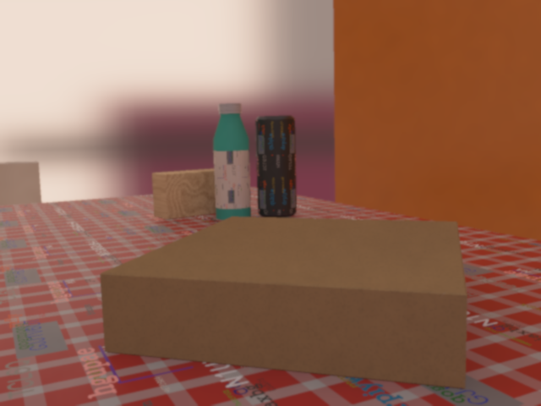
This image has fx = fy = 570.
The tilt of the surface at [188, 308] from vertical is 0 degrees.
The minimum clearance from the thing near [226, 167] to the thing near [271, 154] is 0.01 m.
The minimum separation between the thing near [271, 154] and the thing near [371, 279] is 0.27 m.
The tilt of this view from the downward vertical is 83 degrees.
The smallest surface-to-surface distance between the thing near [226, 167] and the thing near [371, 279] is 0.26 m.
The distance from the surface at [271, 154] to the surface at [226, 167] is 0.06 m.
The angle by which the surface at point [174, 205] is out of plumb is 0 degrees.
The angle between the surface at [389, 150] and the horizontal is 90 degrees.
